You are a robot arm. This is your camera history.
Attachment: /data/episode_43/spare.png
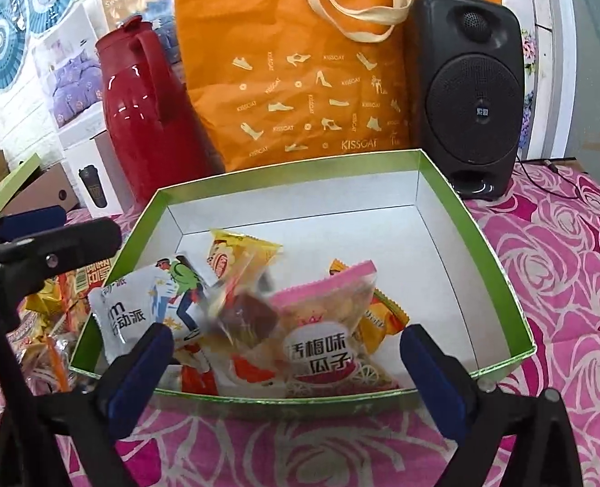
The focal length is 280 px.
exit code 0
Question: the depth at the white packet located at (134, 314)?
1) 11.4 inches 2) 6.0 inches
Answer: 2) 6.0 inches

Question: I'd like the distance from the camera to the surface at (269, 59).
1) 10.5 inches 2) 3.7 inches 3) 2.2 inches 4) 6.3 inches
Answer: 1) 10.5 inches

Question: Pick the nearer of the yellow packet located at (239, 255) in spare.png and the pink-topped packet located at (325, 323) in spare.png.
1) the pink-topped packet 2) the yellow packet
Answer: 1) the pink-topped packet

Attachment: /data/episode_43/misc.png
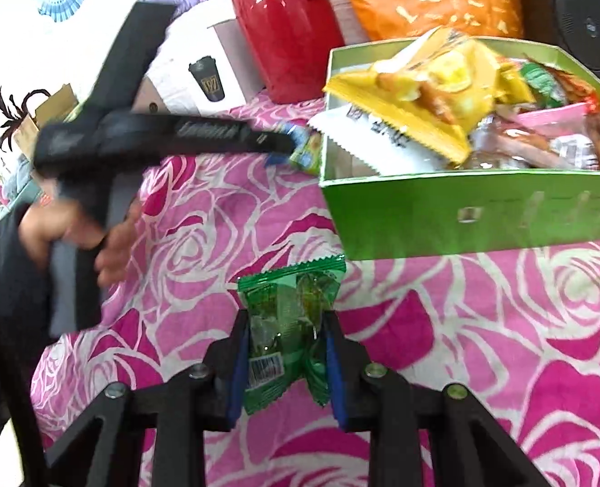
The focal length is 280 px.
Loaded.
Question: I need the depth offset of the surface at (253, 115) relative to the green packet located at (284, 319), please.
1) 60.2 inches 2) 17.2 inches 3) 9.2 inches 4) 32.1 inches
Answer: 3) 9.2 inches

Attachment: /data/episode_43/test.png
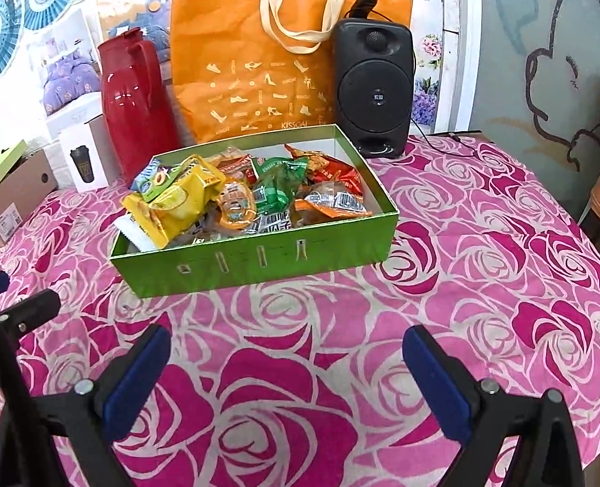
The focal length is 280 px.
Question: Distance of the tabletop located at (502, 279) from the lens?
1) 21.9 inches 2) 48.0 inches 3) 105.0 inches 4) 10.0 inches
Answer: 4) 10.0 inches

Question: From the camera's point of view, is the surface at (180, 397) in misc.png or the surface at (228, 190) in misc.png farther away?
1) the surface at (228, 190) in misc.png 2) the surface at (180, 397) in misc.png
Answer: 1) the surface at (228, 190) in misc.png

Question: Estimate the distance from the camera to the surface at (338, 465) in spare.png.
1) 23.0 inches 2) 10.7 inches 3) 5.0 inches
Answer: 3) 5.0 inches

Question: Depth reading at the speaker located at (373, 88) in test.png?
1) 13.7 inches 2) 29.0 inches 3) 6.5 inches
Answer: 1) 13.7 inches

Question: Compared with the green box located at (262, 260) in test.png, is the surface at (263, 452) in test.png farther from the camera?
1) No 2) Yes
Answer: 1) No

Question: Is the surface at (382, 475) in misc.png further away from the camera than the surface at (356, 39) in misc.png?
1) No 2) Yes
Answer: 1) No

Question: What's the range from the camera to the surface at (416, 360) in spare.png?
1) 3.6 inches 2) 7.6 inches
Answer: 1) 3.6 inches

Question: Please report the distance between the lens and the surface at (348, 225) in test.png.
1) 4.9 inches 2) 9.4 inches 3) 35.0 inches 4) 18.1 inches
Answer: 2) 9.4 inches

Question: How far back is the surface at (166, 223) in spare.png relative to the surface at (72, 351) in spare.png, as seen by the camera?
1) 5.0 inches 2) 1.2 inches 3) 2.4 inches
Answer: 1) 5.0 inches

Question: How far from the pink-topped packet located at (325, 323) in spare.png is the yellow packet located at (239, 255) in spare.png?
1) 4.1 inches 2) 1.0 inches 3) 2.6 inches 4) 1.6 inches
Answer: 1) 4.1 inches

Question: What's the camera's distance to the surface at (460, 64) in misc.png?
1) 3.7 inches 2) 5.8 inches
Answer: 1) 3.7 inches

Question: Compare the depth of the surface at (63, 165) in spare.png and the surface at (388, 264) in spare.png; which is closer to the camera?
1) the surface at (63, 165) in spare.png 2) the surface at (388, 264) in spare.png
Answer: 2) the surface at (388, 264) in spare.png

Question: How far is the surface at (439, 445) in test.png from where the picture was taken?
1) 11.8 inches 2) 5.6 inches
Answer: 2) 5.6 inches

